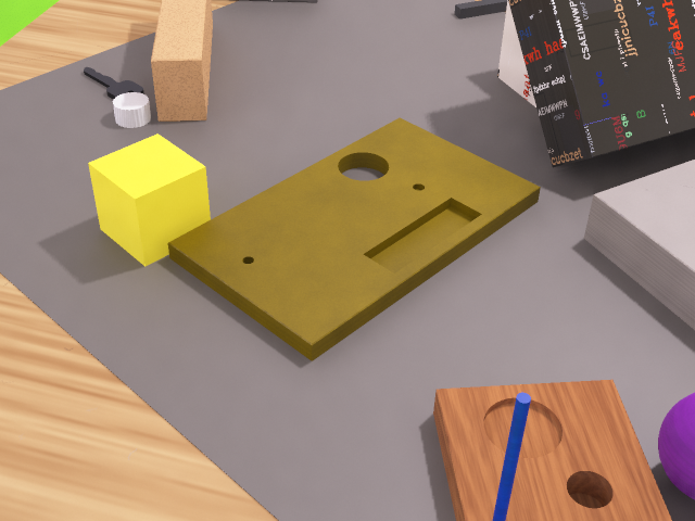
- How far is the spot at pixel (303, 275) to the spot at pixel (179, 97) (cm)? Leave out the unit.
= 17
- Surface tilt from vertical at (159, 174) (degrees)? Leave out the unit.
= 90
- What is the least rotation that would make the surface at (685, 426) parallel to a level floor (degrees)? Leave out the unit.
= 50
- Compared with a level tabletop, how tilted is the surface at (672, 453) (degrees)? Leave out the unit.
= 80
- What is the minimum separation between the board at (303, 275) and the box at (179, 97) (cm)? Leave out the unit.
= 9
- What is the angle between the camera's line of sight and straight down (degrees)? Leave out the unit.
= 51
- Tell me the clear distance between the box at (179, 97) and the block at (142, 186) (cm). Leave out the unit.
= 8
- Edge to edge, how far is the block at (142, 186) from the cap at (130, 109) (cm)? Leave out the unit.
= 8
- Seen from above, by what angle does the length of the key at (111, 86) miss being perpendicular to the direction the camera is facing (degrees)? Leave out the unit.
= 43
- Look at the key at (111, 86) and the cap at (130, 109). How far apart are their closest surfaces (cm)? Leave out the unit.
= 1
